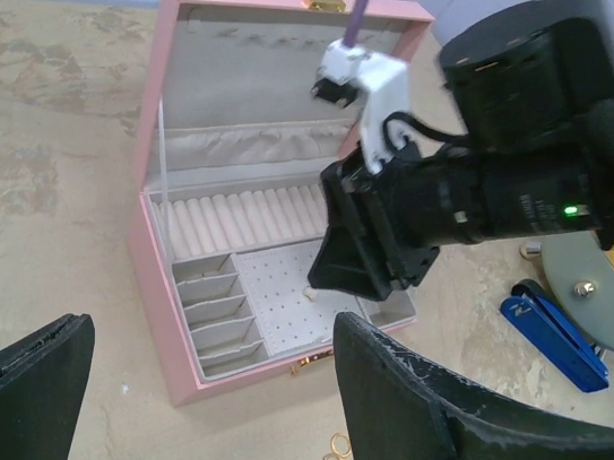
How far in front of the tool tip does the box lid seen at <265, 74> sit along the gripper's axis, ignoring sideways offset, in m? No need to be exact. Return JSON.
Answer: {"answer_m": 0.28}
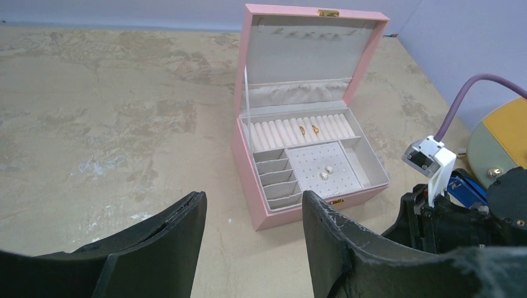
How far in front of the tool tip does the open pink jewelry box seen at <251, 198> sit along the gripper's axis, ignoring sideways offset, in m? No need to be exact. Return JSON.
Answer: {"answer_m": 0.15}
